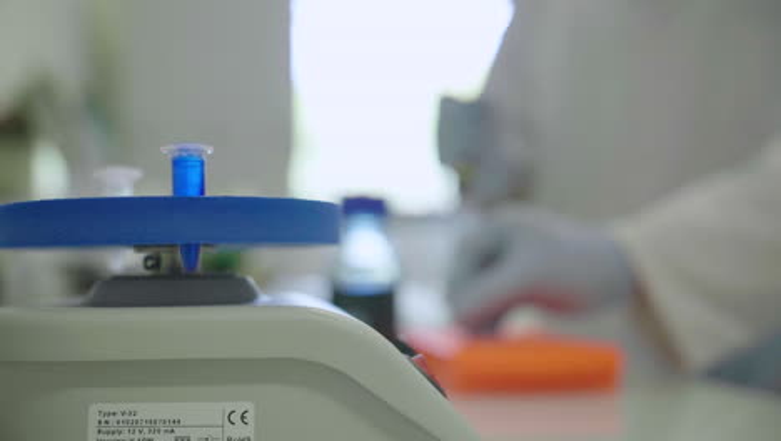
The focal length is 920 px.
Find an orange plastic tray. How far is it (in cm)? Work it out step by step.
Location: (518, 363)
Opposite edges: (408, 341), (621, 368)
Span in pixels = √((621 − 408)² + (368 − 341)²) = 215 px
Actual span ≈ 11.0 cm
Distance from the camera = focal length × actual span ÷ span in pixels = 920 × 11.0 ÷ 215 = 47.1 cm
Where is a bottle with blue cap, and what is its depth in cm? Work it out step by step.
Location: (366, 266)
Opposite edges: (359, 197), (376, 329)
Span in pixels = √((376 − 359)² + (329 − 197)²) = 133 px
Actual span ≈ 7.6 cm
Distance from the camera = focal length × actual span ÷ span in pixels = 920 × 7.6 ÷ 133 = 52.6 cm
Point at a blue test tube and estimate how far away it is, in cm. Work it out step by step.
Location: (187, 186)
Opposite edges: (187, 144), (191, 271)
Span in pixels = √((191 − 187)² + (271 − 144)²) = 127 px
Actual span ≈ 4.1 cm
Distance from the camera = focal length × actual span ÷ span in pixels = 920 × 4.1 ÷ 127 = 29.7 cm
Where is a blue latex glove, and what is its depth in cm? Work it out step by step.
Location: (533, 268)
Opposite edges: (451, 274), (624, 259)
Span in pixels = √((624 − 451)² + (274 − 259)²) = 174 px
Actual span ≈ 10.8 cm
Distance from the camera = focal length × actual span ÷ span in pixels = 920 × 10.8 ÷ 174 = 57.1 cm
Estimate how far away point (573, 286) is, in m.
0.567
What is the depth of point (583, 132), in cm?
73.0
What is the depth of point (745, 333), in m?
0.537
